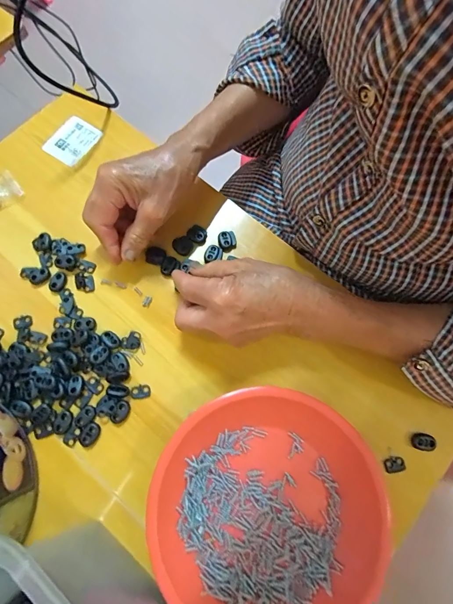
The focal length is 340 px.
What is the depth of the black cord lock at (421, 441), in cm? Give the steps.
Endpoints: (409, 438), (436, 445)
Actual size ≈ 2.6 cm
Size in pixels = √((436 − 409)² + (445 − 438)²) = 28 px
Distance = focal length × actual size ÷ size in pixels = 340 × 2.6 ÷ 28 = 31.6 cm
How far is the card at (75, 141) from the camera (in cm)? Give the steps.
Endpoints: (89, 123), (56, 159)
Actual size ≈ 6.0 cm
Size in pixels = √((89 − 56)² + (159 − 123)²) = 49 px
Distance = focal length × actual size ÷ size in pixels = 340 × 6.0 ÷ 49 = 41.6 cm
